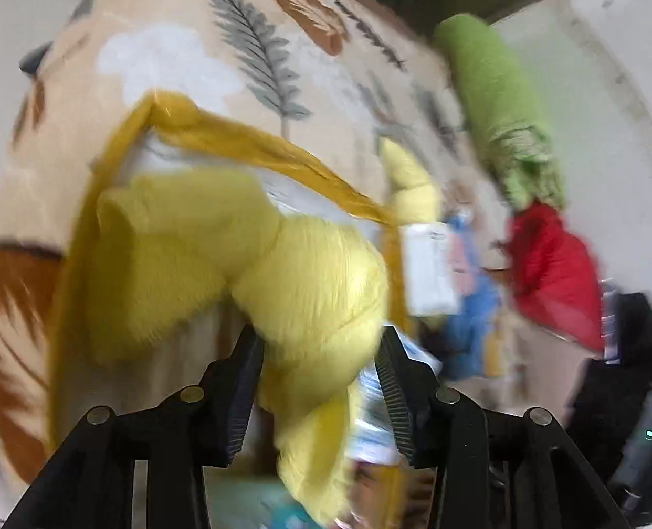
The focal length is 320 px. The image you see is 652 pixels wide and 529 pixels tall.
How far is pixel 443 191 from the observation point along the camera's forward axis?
408mm

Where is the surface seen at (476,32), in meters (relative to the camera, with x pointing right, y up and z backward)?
(0.365, 0.549, -0.562)

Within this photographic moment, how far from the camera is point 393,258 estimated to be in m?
0.22

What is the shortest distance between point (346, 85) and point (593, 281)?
0.61 metres

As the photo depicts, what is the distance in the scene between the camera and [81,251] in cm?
8.2

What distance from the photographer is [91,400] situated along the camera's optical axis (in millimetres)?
99

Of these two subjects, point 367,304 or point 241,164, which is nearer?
point 367,304

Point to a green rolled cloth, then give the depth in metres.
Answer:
[495, 88], 0.485 metres

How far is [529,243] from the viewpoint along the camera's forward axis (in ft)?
1.72

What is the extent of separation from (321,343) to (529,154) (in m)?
0.53

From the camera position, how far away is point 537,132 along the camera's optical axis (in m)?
0.44

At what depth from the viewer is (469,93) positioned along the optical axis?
538 millimetres

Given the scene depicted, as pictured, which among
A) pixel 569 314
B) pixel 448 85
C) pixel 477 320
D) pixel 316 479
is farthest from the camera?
pixel 448 85

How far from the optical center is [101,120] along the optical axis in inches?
5.18

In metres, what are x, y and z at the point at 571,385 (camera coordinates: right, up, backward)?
(0.481, -0.238, -0.463)

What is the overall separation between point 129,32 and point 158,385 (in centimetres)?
22.3

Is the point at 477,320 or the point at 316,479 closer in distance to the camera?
the point at 316,479

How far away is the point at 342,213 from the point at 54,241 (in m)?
0.17

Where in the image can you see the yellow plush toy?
(280, 277)
